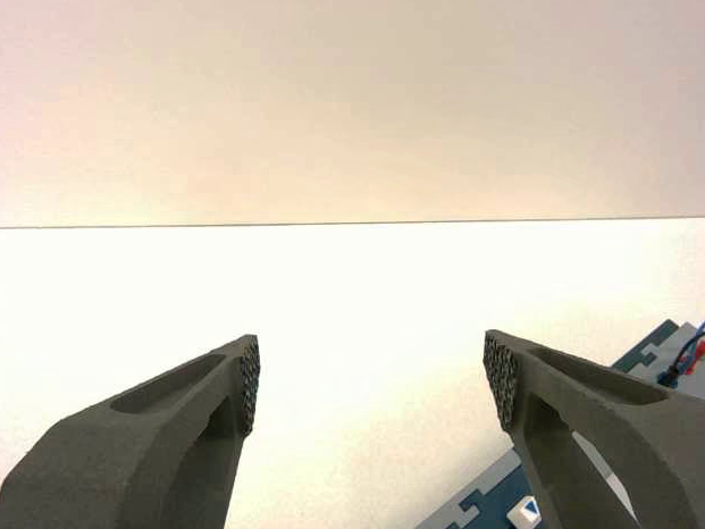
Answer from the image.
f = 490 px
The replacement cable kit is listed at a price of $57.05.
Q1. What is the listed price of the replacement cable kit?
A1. The replacement cable kit is listed at $57.05.

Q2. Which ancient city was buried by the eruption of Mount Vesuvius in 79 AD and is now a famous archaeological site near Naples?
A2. The city was Pompeii.

Q3. camera distance: the point at <48, 293> less than the spot near <496, 505>?
A3. no

Q4. How far is the point at <553, 173> located from the spot near <496, 505>? No need to be exact.
A4. approx. 36 centimeters

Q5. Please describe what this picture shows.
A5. Two dark gripper fingers extend over a bright white surface, with a paler beige area beyond it and part of a grey and dark blue-green object with puzzle-like edges at the lower right.

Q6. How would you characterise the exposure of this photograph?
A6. The image is bright, with the white surface in the middle appearing overexposed.

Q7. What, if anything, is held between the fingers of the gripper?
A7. Nothing is held between the gripper's fingers.

